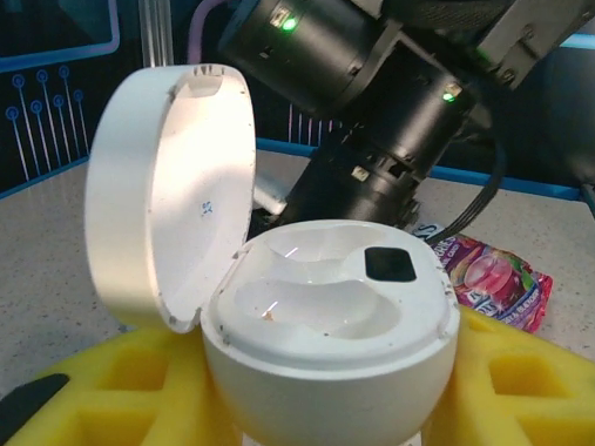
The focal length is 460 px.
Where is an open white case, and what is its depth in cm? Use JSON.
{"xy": [328, 342], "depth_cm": 5.6}
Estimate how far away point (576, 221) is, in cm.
57.3
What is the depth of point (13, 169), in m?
0.605
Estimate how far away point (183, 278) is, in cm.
7.4
